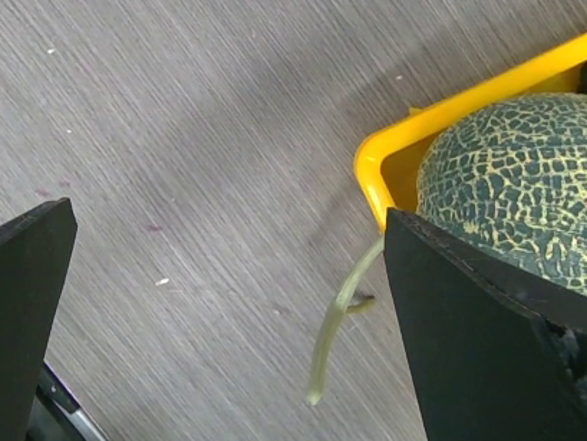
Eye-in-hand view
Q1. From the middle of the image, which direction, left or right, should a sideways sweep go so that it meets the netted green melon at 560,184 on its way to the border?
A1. Right.

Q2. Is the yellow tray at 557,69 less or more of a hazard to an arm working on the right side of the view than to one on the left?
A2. More.

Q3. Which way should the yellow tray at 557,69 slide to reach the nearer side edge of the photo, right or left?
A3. Right.

